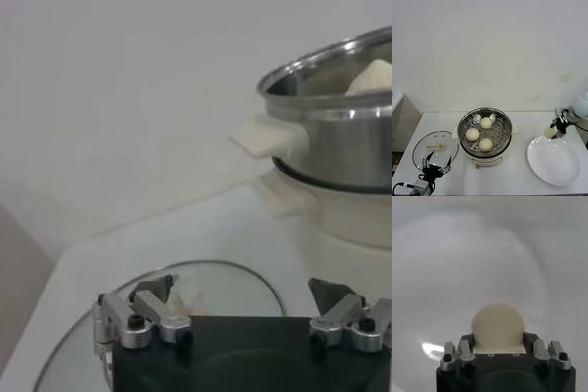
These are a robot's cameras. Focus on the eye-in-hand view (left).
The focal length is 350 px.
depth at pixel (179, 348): 14.2 cm
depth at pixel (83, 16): 54.1 cm
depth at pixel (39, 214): 67.4 cm
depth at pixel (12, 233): 68.5 cm
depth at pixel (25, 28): 54.4 cm
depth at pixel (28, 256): 70.8 cm
